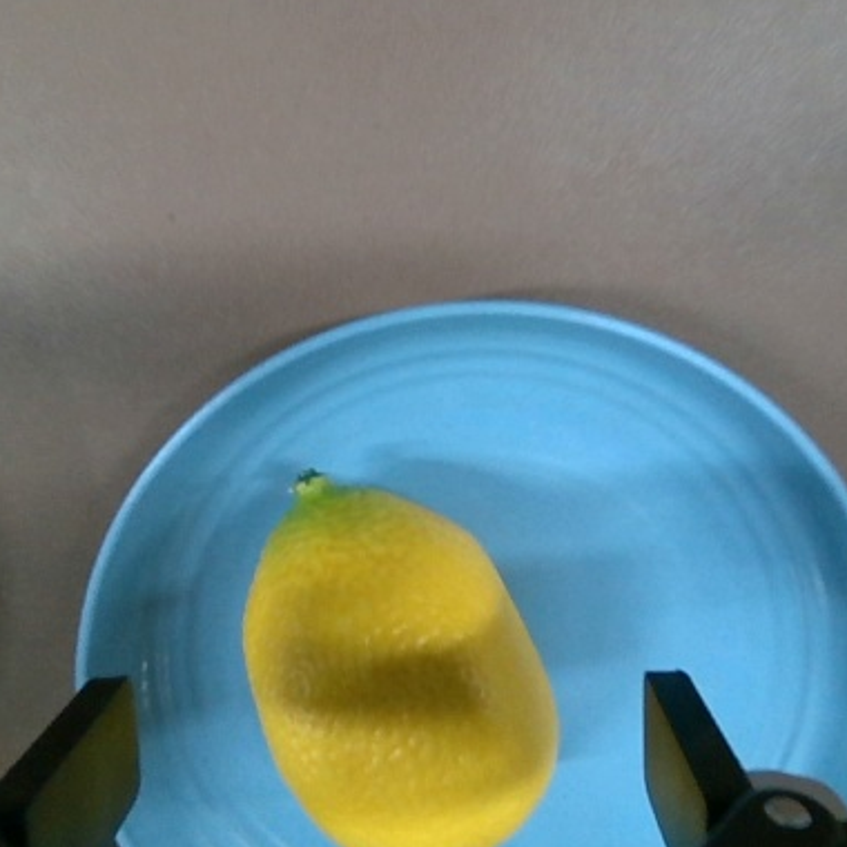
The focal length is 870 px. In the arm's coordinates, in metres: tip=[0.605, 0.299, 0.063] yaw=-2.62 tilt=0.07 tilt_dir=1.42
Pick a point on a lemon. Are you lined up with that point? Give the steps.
Lemon: pixel (406, 707)
Spot straight below the gripper: (393, 678)
Error right in the picture ≈ 0.002 m
Error up in the picture ≈ -0.006 m
Picture right, in the arm's axes = (cos(yaw), sin(yaw)) = (cos(-2.62), sin(-2.62)) = (-0.867, -0.498)
Picture up, in the arm's axes = (-sin(yaw), cos(yaw)) = (0.498, -0.867)
Move = error right * picture right + error up * picture up = 0.002 * (-0.867, -0.498) + (-0.006) * (0.498, -0.867) = (-0.005, 0.004) m
New position = tip + move = (0.605, 0.299) + (-0.005, 0.004) = (0.600, 0.303) m
Distance to move = sqrt((-0.005)^2 + 0.004^2) = 0.006 m
Lined up (within 0.02 m)? 0.006 < 0.02, so yes
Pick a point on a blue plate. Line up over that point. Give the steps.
Blue plate: pixel (663, 524)
Spot straight below the gripper: (393, 678)
Error right in the picture ≈ 0.062 m
Error up in the picture ≈ 0.013 m
Picture right, in the arm's axes = (cos(yaw), sin(yaw)) = (cos(-2.62), sin(-2.62)) = (-0.867, -0.498)
Picture up, in the arm's axes = (-sin(yaw), cos(yaw)) = (0.498, -0.867)
Move = error right * picture right + error up * picture up = 0.062 * (-0.867, -0.498) + 0.013 * (0.498, -0.867) = (-0.047, -0.042) m
New position = tip + move = (0.605, 0.299) + (-0.047, -0.042) = (0.558, 0.257) m
Distance to move = sqrt((-0.047)^2 + (-0.042)^2) = 0.063 m
Lined up before moving (within 0.02 m)? 0.063 >= 0.02, so no
